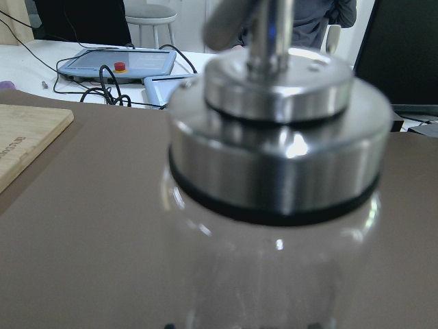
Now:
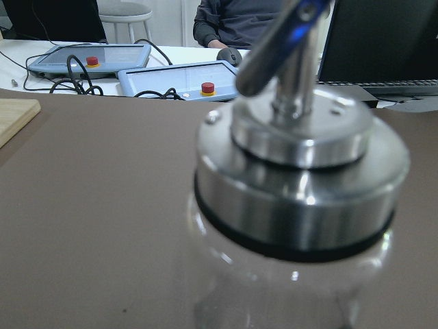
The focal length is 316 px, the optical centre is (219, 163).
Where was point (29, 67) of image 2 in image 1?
[59, 70]
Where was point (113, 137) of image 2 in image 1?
[143, 151]
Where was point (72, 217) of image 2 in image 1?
[105, 233]
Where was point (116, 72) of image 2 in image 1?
[142, 78]
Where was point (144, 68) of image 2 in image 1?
[170, 76]
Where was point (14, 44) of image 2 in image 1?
[44, 44]
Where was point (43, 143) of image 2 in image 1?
[76, 154]
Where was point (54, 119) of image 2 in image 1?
[86, 130]
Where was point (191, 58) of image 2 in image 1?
hidden
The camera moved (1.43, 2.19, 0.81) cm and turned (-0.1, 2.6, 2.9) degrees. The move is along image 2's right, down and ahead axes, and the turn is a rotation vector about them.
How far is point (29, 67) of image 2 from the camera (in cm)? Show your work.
Match in image 1: (59, 70)
Lens distortion: small
Without the rotation = (59, 70) rotated by (0.1, -2.6, -2.9) degrees = (36, 76)
Shift in y = 76 - 67 = 9 px, too small to triangulate
Estimated depth ≈ 81.2 cm
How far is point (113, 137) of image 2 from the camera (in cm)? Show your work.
Match in image 1: (143, 151)
Lens distortion: small
Without the rotation = (143, 151) rotated by (0.1, -2.6, -2.9) degrees = (127, 155)
Shift in y = 155 - 137 = 18 px
Pixels from centre = 155 - 163 = -8 px
Depth = (focal length * move down - pixels from centre * move ahead) / shift = (316 * 2.19 - (-8) * 0.81) / 18 = (692.04 - (-6.48)) / 18 = 698.52 / 18 = 38.8 cm
